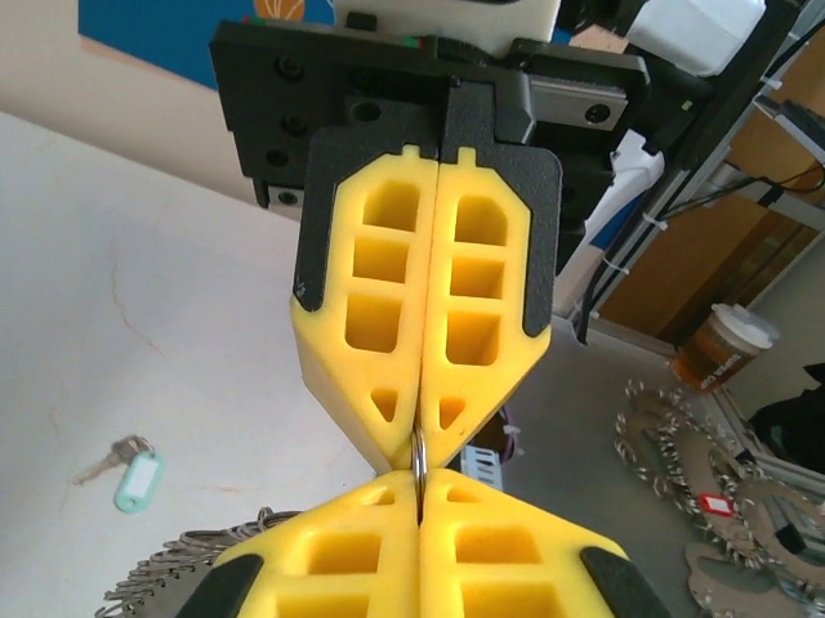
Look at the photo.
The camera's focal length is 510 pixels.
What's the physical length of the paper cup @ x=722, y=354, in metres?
About 0.142 metres, I think.

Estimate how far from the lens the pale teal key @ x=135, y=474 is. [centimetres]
37.8 centimetres, roughly.

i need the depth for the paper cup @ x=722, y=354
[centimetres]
Roughly 76.3 centimetres.

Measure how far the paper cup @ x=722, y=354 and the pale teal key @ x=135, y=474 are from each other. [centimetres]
Around 78.2 centimetres, point to point.

